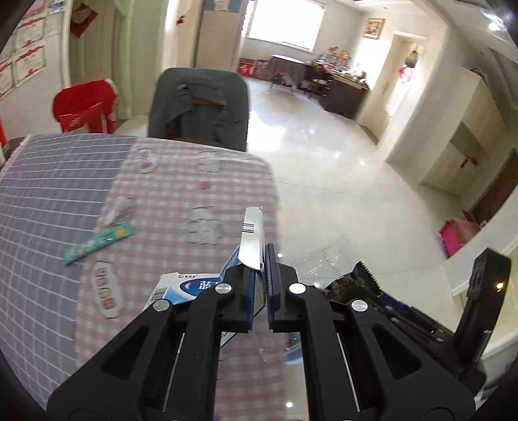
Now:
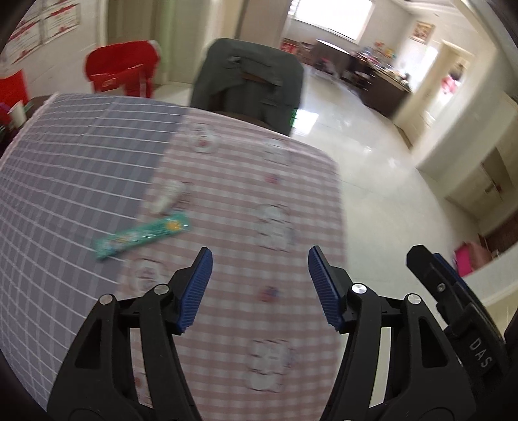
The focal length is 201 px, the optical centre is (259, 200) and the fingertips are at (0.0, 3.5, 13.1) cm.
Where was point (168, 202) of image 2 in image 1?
[116, 215]
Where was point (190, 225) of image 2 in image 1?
[133, 230]
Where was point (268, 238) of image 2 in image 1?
[197, 235]
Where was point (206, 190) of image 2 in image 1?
[147, 202]
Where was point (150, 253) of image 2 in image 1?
[103, 256]
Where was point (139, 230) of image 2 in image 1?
[95, 239]
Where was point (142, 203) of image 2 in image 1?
[97, 218]
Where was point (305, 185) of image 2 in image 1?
[235, 186]
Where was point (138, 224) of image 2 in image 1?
[95, 234]
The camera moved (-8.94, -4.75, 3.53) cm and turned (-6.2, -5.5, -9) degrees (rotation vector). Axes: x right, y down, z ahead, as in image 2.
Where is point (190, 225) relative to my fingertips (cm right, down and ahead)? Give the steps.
Same point in image 1: (133, 230)
Lens distortion: large, but it mostly cancels out here
Corrected for the turn = (133, 230) rotated by (6.2, 5.5, 9) degrees = (158, 190)
Disparity in y = 190 − 225 = -35 px
Pixels from centre = 190 − 200 = -10 px
Depth = (focal length × move down − pixels from centre × move ahead) / disparity = (201 × (-4.75) − (-10) × 3.53) / (-35) = (-954.75 − (-35.3)) / (-35) = -919.45 / (-35) = 26.3 cm
Right of the camera ≈ -9.6 cm
Down from the camera ≈ 3.5 cm
From the fingertips = (right, down, depth) − fingertips = (-9.6, 3.5, 26.3) − (0.0, 3.5, 13.1) = (-9.6, 0.0, 13.2) cm
Would the fingertips close on that exact spot? no
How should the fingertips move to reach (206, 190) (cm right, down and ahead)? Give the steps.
Same point in image 1: (147, 202)
Lens distortion: too large to triangulate
Depth by eye ≈ 31.2 cm
Right of the camera ≈ -8.5 cm
Down from the camera ≈ -1.5 cm
From the fingertips = (right, down, depth) − fingertips = (-8.5, -1.5, 31.2) − (0.0, 3.5, 13.1) = (-8.5, -5.0, 18.1) cm
Would the fingertips close on that exact spot? no
